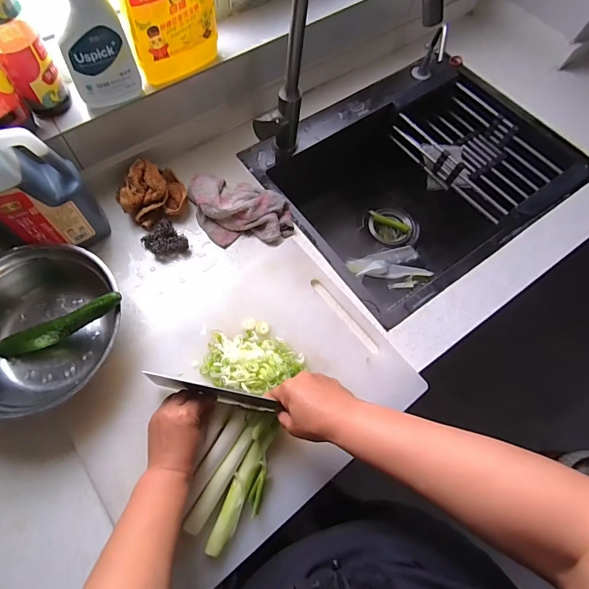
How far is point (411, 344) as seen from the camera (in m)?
0.64

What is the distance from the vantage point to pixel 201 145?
2.431 ft

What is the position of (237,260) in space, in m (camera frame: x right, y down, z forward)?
(-0.109, -0.064, 0.657)

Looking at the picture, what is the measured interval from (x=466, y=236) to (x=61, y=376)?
3.601ft

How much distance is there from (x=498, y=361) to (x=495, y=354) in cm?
2.6

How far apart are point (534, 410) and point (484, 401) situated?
16.1cm

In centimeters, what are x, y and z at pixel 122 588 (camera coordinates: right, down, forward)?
(-15.2, 25.2, 31.6)

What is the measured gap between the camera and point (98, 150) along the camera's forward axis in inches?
29.78

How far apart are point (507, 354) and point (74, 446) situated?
60.80 inches

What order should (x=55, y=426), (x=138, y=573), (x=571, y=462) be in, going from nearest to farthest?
(x=138, y=573) < (x=55, y=426) < (x=571, y=462)

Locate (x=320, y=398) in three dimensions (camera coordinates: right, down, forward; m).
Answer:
(0.024, 0.115, 0.431)

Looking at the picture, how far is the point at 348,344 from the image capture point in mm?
612

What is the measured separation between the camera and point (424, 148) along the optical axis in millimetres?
898

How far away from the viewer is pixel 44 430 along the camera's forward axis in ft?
1.67

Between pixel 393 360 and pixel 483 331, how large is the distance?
1.18 m

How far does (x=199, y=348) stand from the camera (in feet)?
1.89

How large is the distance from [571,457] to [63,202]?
142.6 centimetres

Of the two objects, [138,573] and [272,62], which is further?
[272,62]

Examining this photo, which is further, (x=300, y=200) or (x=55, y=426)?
(x=300, y=200)

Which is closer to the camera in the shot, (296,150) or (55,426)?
(55,426)

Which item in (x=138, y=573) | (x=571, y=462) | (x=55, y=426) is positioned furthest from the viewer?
(x=571, y=462)

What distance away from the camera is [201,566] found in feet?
1.55

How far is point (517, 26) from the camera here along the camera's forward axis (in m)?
0.96
